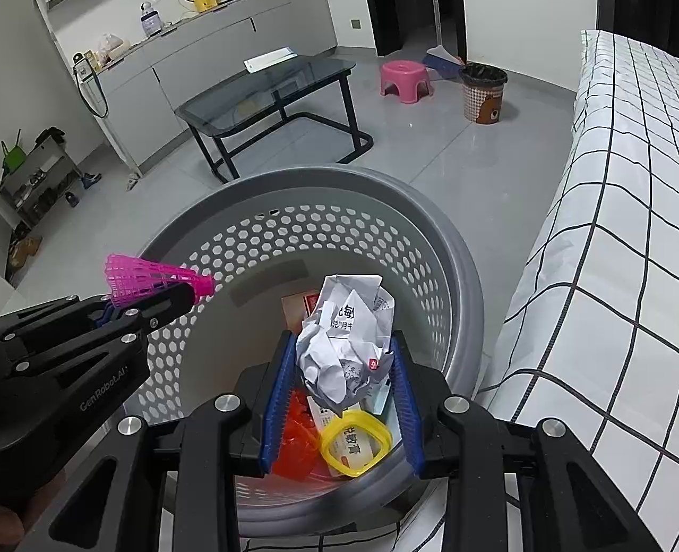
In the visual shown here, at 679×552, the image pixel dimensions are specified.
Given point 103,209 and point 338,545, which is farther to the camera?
point 103,209

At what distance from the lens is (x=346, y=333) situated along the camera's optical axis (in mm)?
108

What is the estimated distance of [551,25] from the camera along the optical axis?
1.234 metres

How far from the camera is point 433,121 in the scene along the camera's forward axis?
1.525 m

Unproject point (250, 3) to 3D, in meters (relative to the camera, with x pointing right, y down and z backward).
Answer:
(-0.662, -1.983, -1.699)

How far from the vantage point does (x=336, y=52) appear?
248.2 cm

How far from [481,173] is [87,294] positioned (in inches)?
78.90

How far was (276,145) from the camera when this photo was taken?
5.455ft

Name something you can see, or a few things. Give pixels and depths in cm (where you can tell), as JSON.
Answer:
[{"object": "checked bedsheet", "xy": [633, 203]}, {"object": "yellow ring", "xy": [357, 436]}, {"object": "crumpled paper ball", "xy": [346, 336], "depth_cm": 10.7}]

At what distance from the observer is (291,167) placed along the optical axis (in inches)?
10.28

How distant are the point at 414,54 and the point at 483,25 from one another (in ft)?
2.496

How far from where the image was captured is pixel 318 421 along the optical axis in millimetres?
314

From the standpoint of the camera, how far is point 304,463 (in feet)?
0.920

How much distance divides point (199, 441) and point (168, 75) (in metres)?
2.355

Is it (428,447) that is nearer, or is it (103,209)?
(428,447)

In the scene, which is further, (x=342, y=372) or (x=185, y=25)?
(x=185, y=25)

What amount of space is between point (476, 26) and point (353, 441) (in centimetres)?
243.3

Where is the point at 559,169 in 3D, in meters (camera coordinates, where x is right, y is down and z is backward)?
(0.989, -0.471, -1.169)
